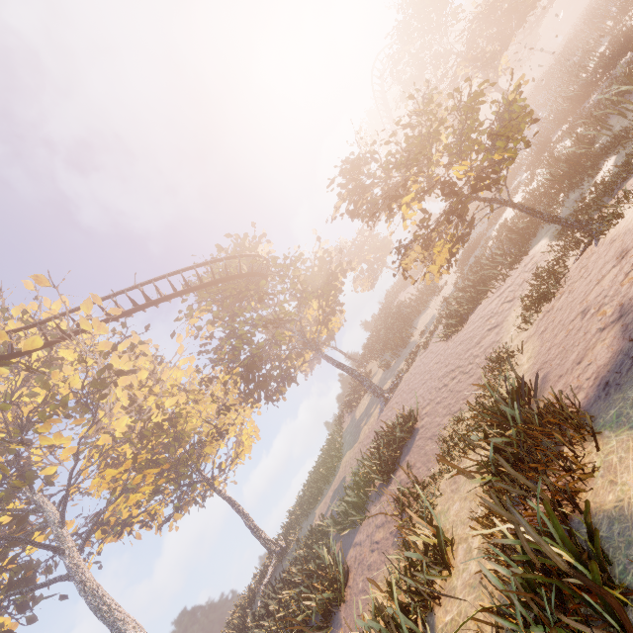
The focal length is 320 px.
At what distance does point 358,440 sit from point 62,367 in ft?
77.5

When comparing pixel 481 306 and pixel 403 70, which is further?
pixel 403 70

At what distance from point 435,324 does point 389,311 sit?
22.7m

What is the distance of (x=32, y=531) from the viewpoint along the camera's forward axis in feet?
67.1

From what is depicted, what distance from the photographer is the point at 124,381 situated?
23047mm

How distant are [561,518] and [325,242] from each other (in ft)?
84.0

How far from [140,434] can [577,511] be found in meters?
26.4

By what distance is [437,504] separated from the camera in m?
8.19

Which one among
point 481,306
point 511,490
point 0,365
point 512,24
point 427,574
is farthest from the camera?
point 512,24

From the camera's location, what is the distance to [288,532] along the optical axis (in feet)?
87.7

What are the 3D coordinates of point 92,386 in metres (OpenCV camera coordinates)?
(-14.82, 4.61, 20.94)

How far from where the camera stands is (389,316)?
4228 cm

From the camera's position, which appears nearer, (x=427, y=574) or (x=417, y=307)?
(x=427, y=574)

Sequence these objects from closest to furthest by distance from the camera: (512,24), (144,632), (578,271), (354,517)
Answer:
(578,271)
(354,517)
(144,632)
(512,24)

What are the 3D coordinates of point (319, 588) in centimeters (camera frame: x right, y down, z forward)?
(10, 823, 955)

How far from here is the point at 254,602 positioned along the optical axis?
22.9 metres

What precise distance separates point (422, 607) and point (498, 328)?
357 inches

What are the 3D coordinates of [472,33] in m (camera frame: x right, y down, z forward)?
(10.91, -19.85, 22.17)

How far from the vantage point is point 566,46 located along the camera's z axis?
35.4 meters

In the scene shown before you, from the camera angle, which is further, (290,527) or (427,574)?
(290,527)

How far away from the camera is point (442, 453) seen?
9.43m

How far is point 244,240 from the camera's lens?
89.5 feet

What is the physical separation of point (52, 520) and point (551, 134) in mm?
42789
